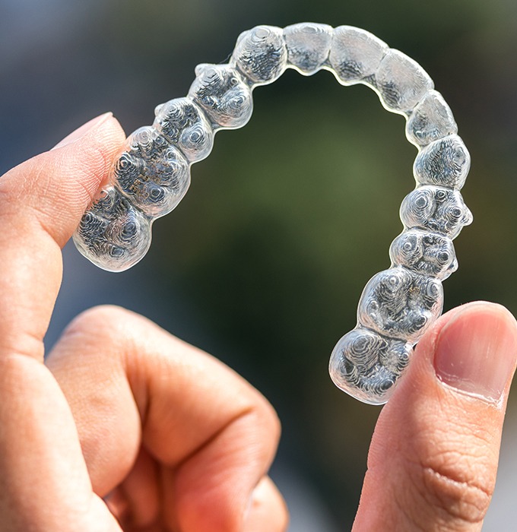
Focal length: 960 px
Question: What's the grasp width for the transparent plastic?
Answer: 5.4 cm

